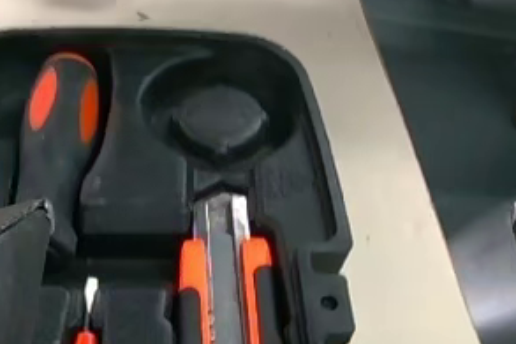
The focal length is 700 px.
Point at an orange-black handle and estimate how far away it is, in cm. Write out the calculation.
Pixel: (62, 110)
Opposite edges: (19, 144), (90, 158)
Span in the image = √((90 - 19)² + (158 - 144)²) = 72 px
Physical span ≈ 2.5 cm
Distance from the camera = focal length · physical span / span in the image = 700 · 2.5 / 72 = 24.3 cm
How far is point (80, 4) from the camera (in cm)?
31.7
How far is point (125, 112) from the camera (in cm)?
25.1
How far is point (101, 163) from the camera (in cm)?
23.5
